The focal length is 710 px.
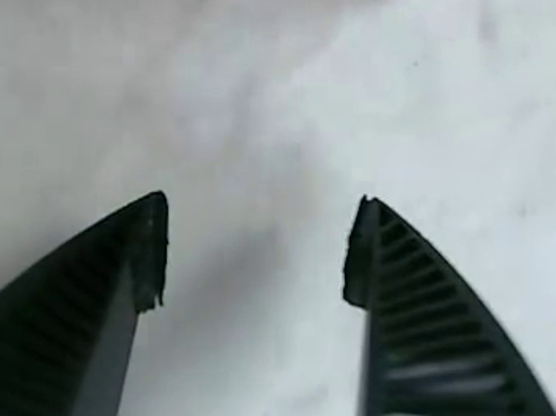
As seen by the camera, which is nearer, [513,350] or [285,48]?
[513,350]

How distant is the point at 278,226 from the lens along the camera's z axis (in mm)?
155

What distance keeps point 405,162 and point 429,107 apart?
1.3 cm

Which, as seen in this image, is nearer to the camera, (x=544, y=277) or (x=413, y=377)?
(x=413, y=377)

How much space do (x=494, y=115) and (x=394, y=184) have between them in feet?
0.087

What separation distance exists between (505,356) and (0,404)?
0.210ft

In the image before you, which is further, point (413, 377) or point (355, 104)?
point (355, 104)

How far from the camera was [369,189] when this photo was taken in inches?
6.16

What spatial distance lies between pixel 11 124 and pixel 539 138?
115mm

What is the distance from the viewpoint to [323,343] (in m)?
0.154

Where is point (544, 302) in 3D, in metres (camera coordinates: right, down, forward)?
(0.055, 0.019, 0.157)

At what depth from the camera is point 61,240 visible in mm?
154

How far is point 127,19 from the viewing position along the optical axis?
157 mm

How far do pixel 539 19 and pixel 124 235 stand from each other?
0.102 metres

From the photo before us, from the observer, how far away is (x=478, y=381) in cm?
9.5

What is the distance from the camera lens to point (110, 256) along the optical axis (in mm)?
115

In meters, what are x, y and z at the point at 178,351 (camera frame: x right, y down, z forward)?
(-0.021, 0.030, 0.153)

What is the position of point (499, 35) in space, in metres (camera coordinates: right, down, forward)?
(0.048, -0.038, 0.159)

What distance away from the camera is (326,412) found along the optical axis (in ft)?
0.503

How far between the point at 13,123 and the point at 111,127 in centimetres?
2.2

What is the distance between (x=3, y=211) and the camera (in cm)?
15.4
